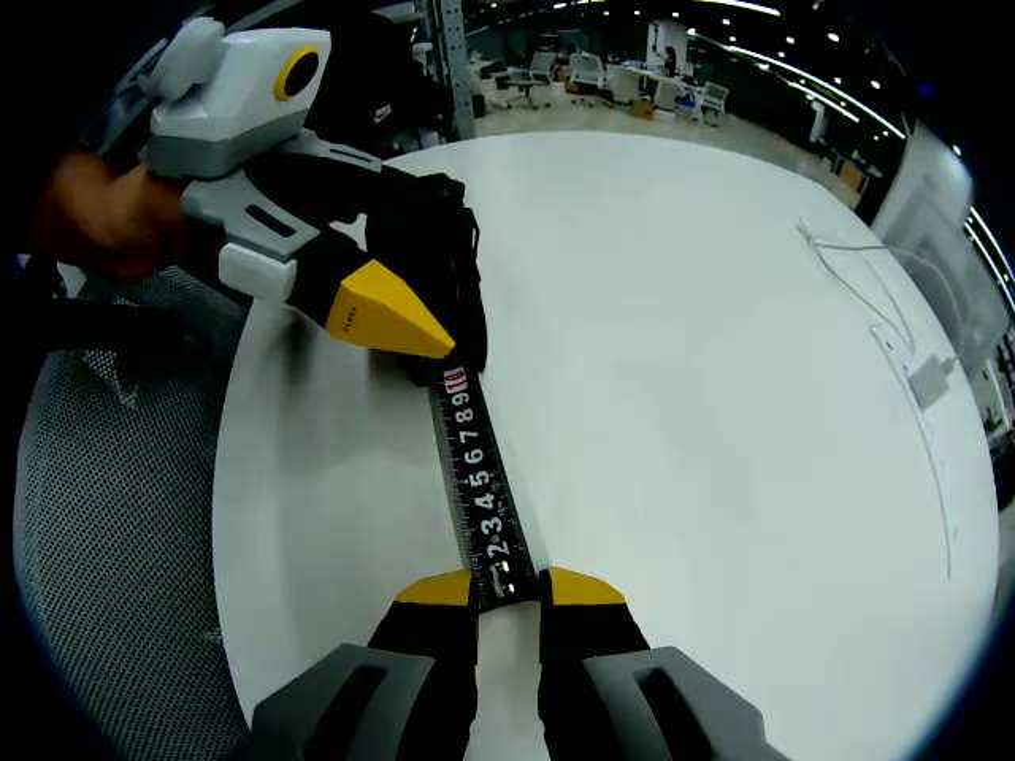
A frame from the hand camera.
Query: Planning a pinch grasp on the black tape measure seen at <484, 511>: how wide is it? Use cm.
Result: about 2.2 cm
Query: What is the depth value of the black tape measure seen at <484, 511>? Use cm.
Result: about 11.6 cm
